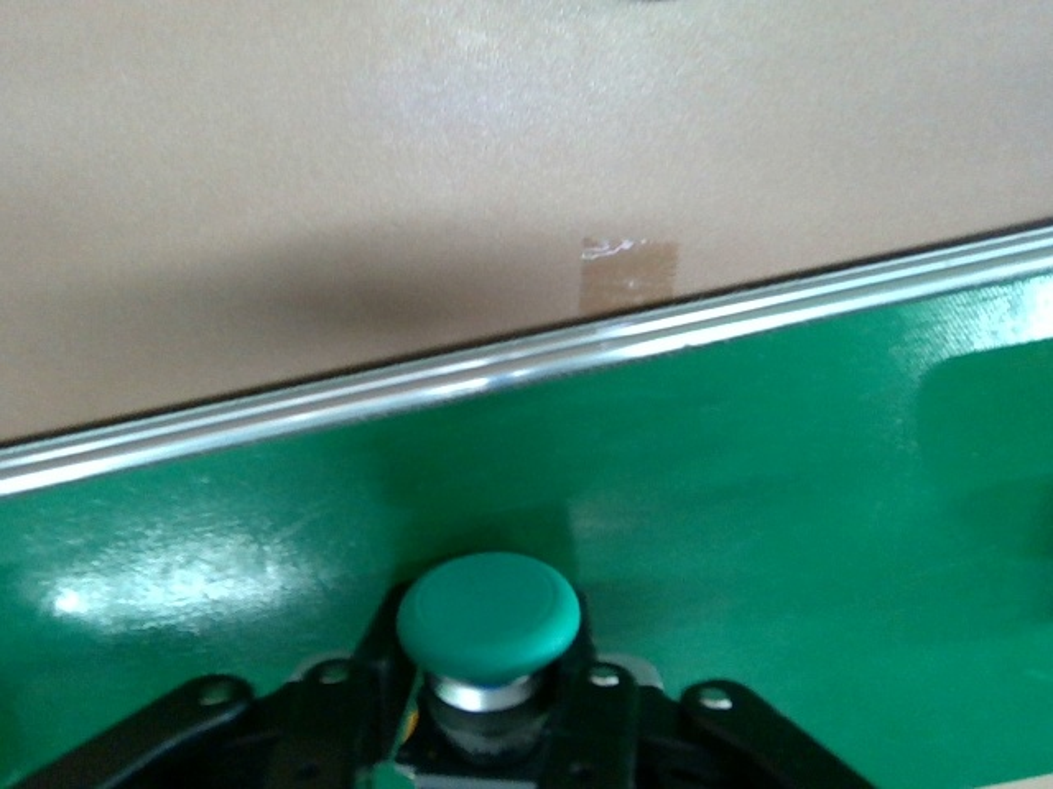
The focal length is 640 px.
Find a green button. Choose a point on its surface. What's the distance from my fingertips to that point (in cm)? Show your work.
Where the fingertips would meet: at (488, 628), depth ≈ 16.4 cm
Green button: at (484, 620), depth ≈ 12.8 cm
Ahead = object depth − fingertip depth = 12.8 − 16.4 = -3.6 cm
Right of the fingertips ≈ 0.2 cm
Down from the fingertips ≈ -1.5 cm
Straight-line distance = √(ahead² + right² + down²) = √((-3.6)² + 0.2² + (-1.5)²) = 3.9 cm
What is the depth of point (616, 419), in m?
0.139
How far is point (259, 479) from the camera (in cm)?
14.0
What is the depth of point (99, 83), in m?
0.168
